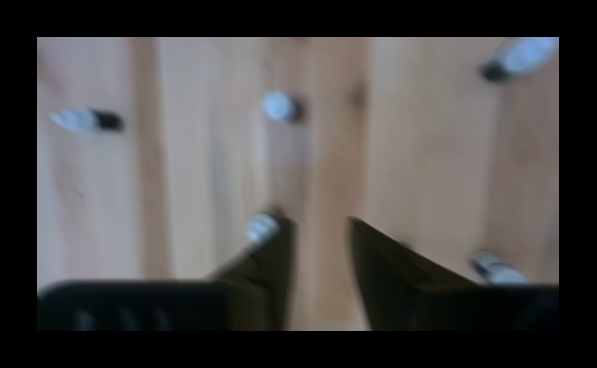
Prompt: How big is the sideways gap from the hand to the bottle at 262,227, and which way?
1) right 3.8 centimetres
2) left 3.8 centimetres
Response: 2

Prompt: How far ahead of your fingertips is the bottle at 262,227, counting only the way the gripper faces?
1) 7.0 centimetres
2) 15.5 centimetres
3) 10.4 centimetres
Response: 1

